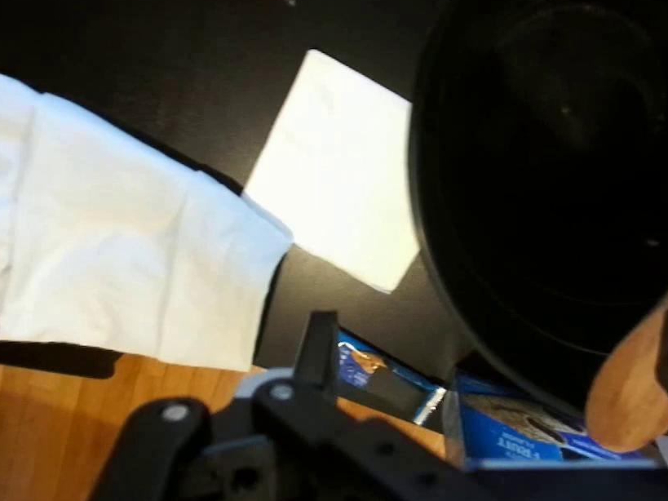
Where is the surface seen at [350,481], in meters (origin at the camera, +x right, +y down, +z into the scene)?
(0.003, 0.034, 0.088)

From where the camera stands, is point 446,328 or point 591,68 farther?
point 446,328

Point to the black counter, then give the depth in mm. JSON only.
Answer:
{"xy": [190, 67], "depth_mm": 534}

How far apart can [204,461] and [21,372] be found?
167.3 cm

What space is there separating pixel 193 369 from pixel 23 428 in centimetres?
50.0

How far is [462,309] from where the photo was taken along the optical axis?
0.29 m

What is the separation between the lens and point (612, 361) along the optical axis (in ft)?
0.91

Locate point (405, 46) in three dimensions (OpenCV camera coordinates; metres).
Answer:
(0.062, -0.173, 0.507)

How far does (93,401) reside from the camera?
157.8cm

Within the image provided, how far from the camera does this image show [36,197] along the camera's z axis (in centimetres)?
55.9

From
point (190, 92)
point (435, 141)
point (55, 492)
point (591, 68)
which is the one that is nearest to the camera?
point (435, 141)

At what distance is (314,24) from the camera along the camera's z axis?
509mm

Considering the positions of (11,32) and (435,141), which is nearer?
(435,141)

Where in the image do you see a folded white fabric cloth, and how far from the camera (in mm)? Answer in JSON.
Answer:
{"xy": [102, 232], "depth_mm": 572}

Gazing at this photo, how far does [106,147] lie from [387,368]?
32.8cm

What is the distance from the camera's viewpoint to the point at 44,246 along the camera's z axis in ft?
1.89

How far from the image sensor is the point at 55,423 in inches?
63.50

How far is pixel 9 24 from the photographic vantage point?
1.777ft

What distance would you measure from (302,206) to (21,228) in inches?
9.85
